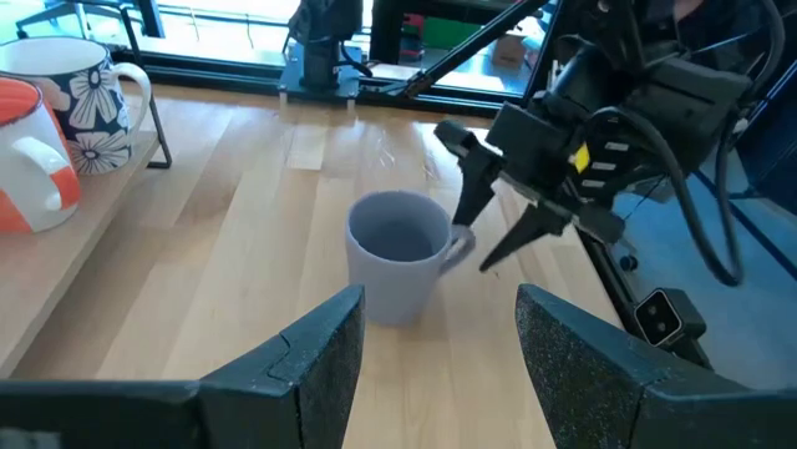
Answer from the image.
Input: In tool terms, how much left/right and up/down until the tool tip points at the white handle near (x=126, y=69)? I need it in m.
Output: Slide 0.267 m left and 0.068 m up.
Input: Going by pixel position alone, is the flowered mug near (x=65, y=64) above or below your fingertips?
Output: In the picture, the flowered mug near (x=65, y=64) is above the fingertips.
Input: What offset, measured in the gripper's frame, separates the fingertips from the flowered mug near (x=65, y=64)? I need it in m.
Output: Shift 0.297 m left, 0.071 m up and 0.269 m forward.
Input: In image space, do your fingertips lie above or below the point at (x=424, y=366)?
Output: In the frame, the fingertips are above the point at (x=424, y=366).
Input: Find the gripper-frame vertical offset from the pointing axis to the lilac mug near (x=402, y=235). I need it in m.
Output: For the arm to point straight at the lilac mug near (x=402, y=235), its up/down shift in gripper coordinates is 0.076 m down.
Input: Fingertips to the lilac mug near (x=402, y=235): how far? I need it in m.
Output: I estimate 0.261 m.
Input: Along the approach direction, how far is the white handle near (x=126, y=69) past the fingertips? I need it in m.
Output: 0.301 m in the pointing direction.
